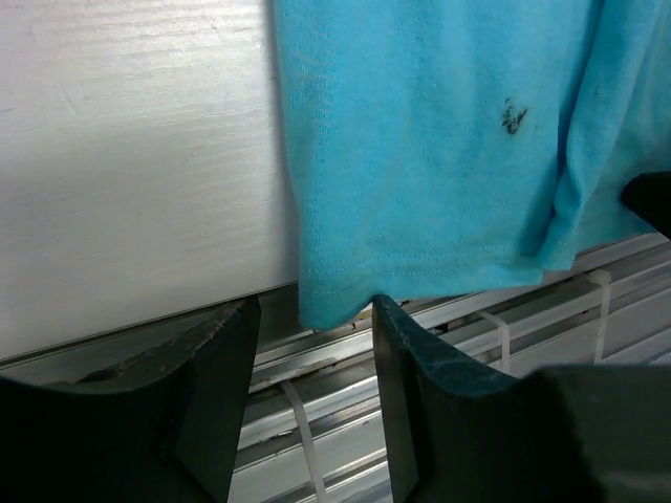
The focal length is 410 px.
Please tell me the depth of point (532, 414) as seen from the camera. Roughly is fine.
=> Approximately 38 millimeters
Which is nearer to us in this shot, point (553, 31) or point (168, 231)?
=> Point (168, 231)
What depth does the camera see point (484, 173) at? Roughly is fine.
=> Approximately 146 millimeters
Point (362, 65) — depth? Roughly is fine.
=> Approximately 119 millimeters
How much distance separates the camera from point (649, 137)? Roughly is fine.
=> Approximately 170 millimeters
